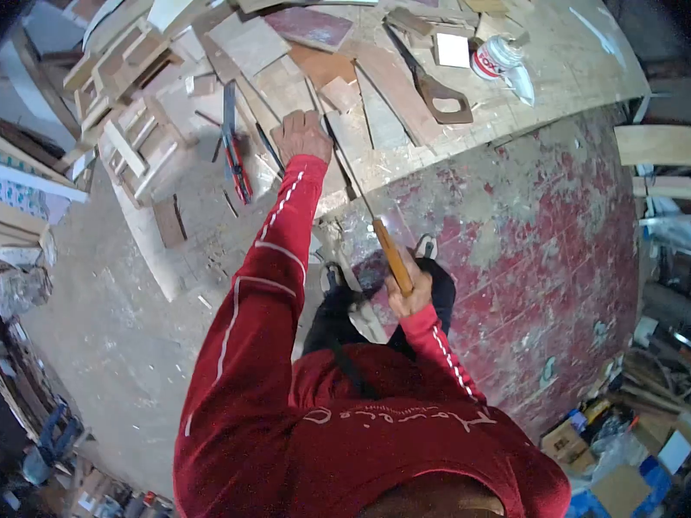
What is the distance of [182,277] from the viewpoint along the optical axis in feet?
1.718

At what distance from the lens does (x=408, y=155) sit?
1.624 feet

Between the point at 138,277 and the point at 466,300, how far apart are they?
1.853 m

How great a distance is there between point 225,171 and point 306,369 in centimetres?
43.6

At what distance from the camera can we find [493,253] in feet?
3.923

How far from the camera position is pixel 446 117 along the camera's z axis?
18.50 inches

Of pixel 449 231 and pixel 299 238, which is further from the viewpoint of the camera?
pixel 449 231

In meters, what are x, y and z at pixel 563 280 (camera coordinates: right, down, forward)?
(1.395, 0.120, 1.273)

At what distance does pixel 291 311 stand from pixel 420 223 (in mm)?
956

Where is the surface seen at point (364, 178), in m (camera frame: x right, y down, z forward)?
(0.038, -0.157, 0.506)

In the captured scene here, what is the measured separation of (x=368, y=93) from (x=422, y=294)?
0.389 metres

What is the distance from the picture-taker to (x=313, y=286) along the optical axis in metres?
1.297

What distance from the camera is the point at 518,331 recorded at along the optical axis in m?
1.313

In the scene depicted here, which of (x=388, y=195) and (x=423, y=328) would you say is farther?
(x=388, y=195)

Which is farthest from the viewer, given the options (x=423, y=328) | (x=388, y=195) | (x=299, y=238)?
(x=388, y=195)

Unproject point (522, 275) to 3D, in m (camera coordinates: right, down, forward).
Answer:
(0.982, 0.083, 1.237)

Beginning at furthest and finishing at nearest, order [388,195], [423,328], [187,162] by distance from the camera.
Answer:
[388,195] → [187,162] → [423,328]

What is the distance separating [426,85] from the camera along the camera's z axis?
0.440m

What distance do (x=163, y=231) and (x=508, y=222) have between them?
1.411 meters

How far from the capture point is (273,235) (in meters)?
0.338

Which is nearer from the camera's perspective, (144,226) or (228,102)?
(228,102)

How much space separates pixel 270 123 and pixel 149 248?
39.8cm

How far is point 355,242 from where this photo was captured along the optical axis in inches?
44.90
